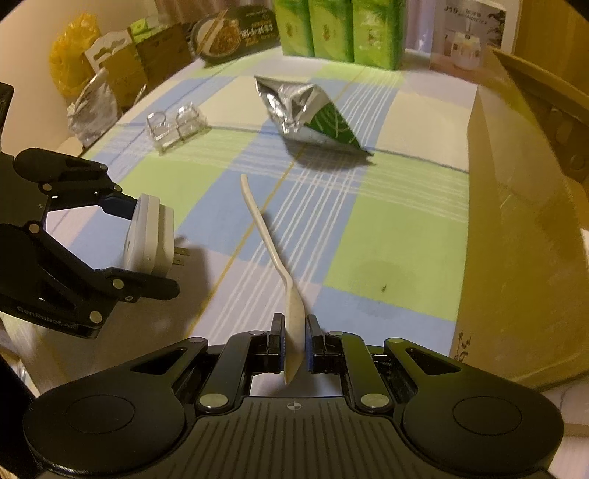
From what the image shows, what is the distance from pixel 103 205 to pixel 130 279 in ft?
0.24

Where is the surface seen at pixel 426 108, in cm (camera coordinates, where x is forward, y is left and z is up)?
(31.3, -18.4, 20.5)

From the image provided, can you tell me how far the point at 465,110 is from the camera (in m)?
0.31

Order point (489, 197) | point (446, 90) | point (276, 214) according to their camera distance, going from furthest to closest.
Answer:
point (446, 90)
point (276, 214)
point (489, 197)

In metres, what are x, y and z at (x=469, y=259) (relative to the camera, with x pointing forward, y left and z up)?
(0.178, -0.132, -0.003)

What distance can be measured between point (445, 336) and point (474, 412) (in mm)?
133

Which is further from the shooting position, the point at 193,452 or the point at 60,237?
the point at 60,237

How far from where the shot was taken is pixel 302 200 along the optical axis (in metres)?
0.24

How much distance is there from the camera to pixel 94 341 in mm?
185

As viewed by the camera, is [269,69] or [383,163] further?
[269,69]

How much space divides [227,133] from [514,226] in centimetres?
32.4

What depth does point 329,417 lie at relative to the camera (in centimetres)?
5.1

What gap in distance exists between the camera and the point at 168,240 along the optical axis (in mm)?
167

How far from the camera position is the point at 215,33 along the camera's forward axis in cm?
42.9

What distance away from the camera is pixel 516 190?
4.11 inches

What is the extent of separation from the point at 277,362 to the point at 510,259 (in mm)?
114

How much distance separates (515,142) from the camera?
10.8 cm

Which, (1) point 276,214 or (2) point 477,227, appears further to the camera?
(1) point 276,214

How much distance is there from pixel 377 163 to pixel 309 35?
361 millimetres

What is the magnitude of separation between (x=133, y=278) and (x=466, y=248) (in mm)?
244

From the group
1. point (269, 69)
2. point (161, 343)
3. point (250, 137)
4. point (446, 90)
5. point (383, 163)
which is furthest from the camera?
point (269, 69)

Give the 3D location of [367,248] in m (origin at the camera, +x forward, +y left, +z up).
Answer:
(0.207, -0.056, 0.005)

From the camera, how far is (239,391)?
0.06 meters
